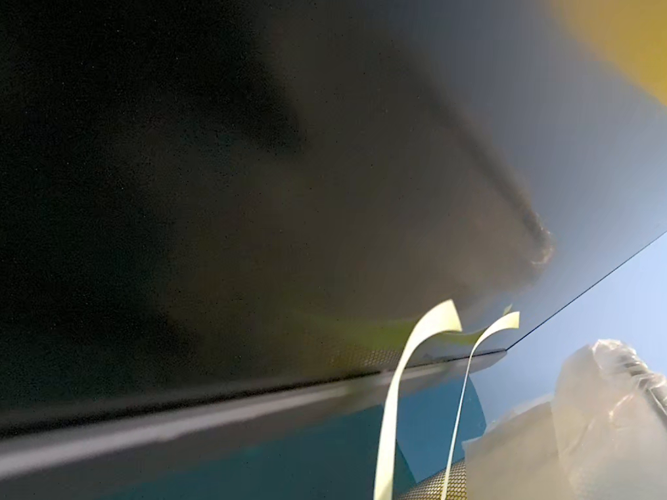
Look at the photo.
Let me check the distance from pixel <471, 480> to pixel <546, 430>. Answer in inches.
That's roughly 2.2 inches.
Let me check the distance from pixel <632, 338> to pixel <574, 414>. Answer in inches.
That's roughly 13.6 inches.
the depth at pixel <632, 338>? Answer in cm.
45.9 centimeters, roughly.
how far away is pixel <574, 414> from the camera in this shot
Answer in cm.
20.5 centimeters.
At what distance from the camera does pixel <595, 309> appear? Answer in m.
I'd say 0.485 meters.
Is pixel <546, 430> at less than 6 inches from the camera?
No
